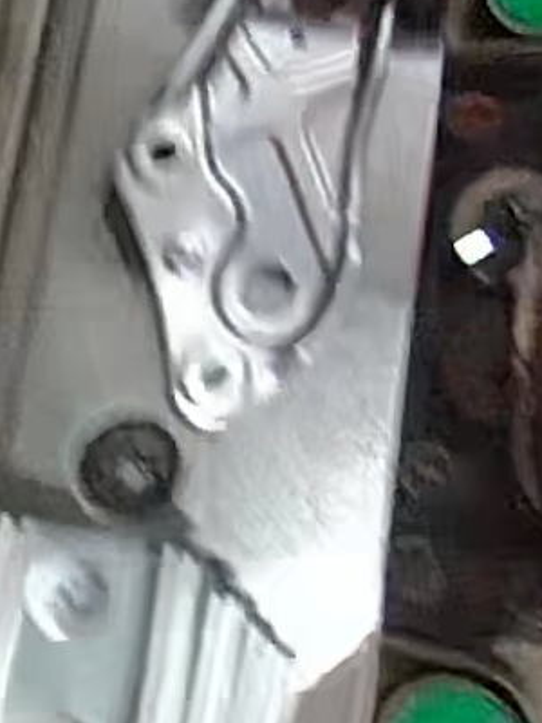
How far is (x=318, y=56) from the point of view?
50.9 cm

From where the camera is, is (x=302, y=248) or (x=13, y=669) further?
(x=302, y=248)

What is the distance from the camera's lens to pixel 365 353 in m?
0.503

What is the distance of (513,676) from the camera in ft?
2.035

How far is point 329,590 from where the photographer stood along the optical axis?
0.505 metres

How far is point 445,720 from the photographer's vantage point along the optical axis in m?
0.667

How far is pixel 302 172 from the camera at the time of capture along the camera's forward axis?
504 mm

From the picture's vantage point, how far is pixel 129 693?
42.0cm

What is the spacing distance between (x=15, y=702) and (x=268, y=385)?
0.526 feet

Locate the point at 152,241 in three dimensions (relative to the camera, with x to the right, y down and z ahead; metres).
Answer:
(-0.052, -0.053, 0.488)

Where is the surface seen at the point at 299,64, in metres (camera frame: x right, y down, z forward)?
(0.013, -0.137, 0.509)

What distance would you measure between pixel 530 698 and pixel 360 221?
10.85 inches

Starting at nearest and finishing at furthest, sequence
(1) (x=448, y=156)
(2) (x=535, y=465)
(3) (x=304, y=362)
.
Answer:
(3) (x=304, y=362), (2) (x=535, y=465), (1) (x=448, y=156)

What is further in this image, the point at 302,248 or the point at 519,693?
the point at 519,693

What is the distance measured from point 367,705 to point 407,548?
0.281ft

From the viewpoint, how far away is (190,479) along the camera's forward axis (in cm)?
49.4

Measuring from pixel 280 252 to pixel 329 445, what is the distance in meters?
0.086

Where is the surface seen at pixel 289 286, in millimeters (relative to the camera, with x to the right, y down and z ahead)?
(8, -33, 495)

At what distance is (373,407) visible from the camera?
50.6 centimetres

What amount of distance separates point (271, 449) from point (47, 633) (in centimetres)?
13.0

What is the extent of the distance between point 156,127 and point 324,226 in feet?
0.288

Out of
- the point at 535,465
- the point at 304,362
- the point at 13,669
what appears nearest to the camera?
the point at 13,669

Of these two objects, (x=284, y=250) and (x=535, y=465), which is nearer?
(x=284, y=250)
